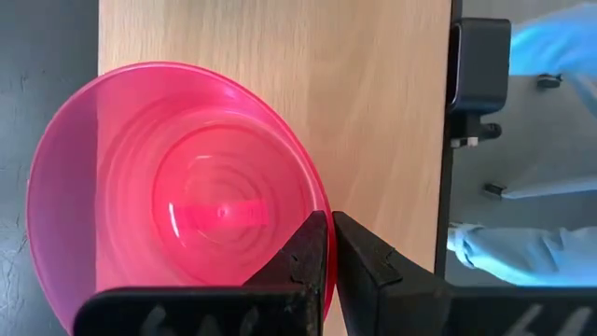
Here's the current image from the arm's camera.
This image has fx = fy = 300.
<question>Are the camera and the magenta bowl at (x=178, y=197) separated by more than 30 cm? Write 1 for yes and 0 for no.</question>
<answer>0</answer>
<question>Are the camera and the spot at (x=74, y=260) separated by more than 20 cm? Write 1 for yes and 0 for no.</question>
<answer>0</answer>
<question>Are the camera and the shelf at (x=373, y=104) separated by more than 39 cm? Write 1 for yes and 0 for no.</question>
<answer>0</answer>
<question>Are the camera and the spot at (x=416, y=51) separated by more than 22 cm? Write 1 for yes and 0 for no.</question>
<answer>0</answer>
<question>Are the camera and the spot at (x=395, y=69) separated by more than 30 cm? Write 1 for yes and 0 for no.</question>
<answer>0</answer>
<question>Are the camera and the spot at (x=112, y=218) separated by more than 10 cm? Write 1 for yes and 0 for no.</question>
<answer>1</answer>
